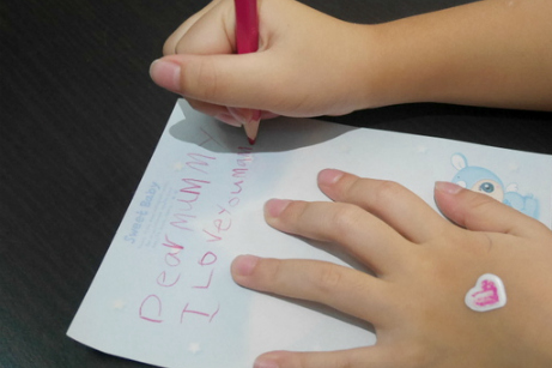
<question>What's the distance from my viewpoint to the white paper card at x=226, y=219?</question>
<answer>267 mm.</answer>
<question>The spot at x=473, y=131 vs the spot at x=187, y=291, which is nearer the lens?</question>
<answer>The spot at x=187, y=291.</answer>
<question>How far away does the spot at x=114, y=55 sit from the point where this was shot?</question>
<answer>300 mm.</answer>
<question>Can you tell how far the spot at x=241, y=336 is from the camera?</question>
<answer>247 mm.</answer>
<question>What's the 3D distance the spot at x=241, y=336 to the white paper card at x=226, y=219?</question>
<answer>38 mm.</answer>
